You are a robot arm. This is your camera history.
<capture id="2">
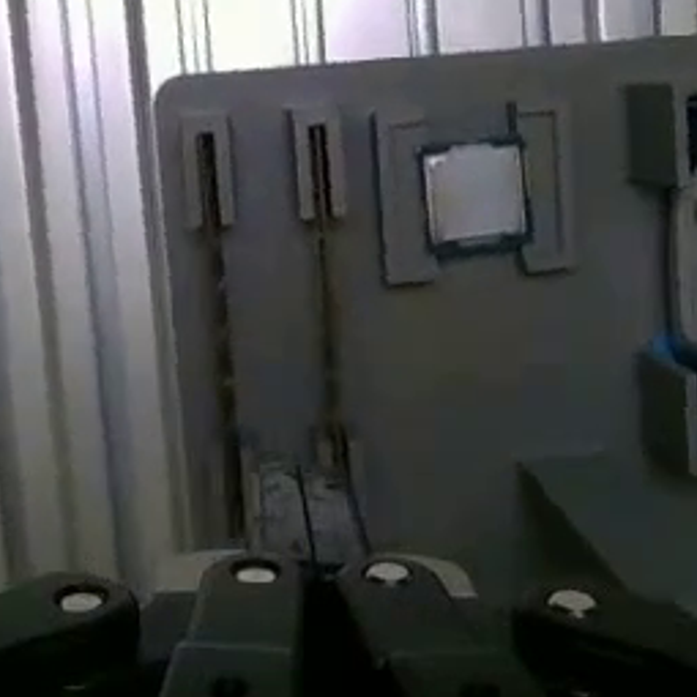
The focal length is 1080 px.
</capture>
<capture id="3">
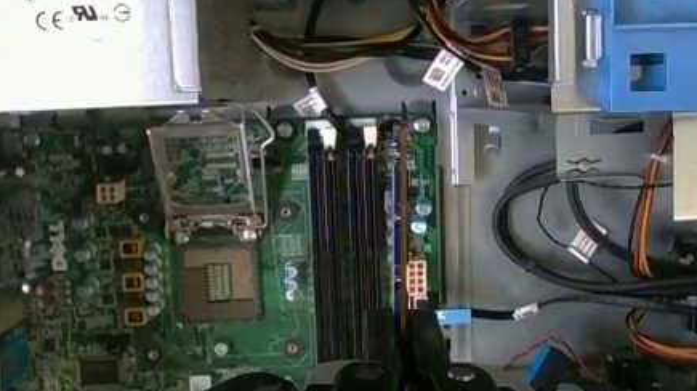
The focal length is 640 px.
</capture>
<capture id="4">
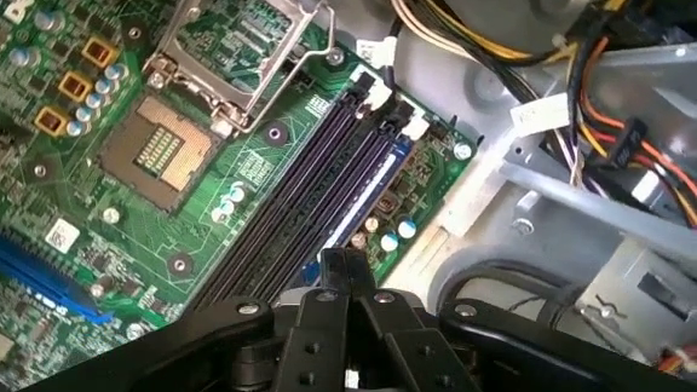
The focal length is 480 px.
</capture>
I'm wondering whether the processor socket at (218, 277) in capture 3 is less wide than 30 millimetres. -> no
